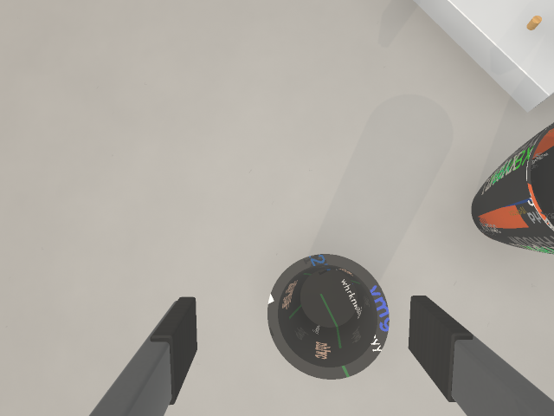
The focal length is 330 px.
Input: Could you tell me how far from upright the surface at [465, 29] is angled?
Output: 0°
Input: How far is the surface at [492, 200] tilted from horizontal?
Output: 83°
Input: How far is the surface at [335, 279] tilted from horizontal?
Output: 0°
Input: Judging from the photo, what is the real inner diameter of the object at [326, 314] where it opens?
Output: 2 in
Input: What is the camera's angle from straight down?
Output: 13°
